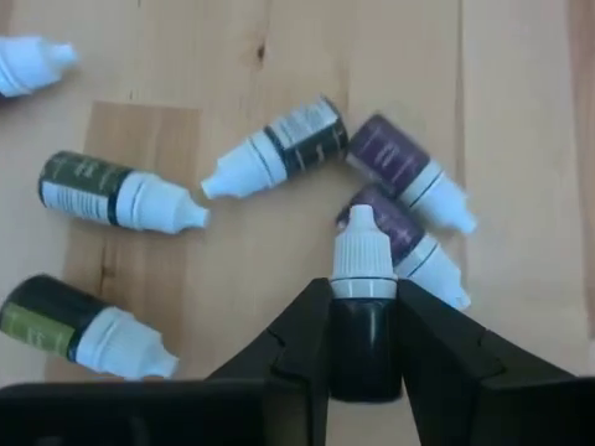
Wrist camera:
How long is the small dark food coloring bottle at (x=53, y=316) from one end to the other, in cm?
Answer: 4.8 cm
